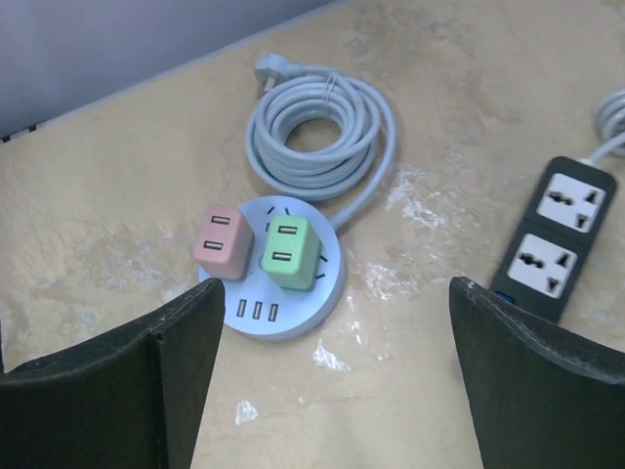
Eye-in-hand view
**What's the depth to point (88,235)?**
390 mm

**Which sits closer to the camera, point (435,432) or point (192,364), in this frame?**
point (192,364)

**Pick the farther one: point (62,414) or point (60,45).**
point (60,45)

**Could you estimate how far point (603,360) is from the camera?**
72 mm

**What's the depth to point (531,402)?**
82 mm

**Report the point-to-point distance between point (88,235) and point (531,402).**
395 mm

**Tell me the distance between point (62,414) and point (603,360).**
90 mm

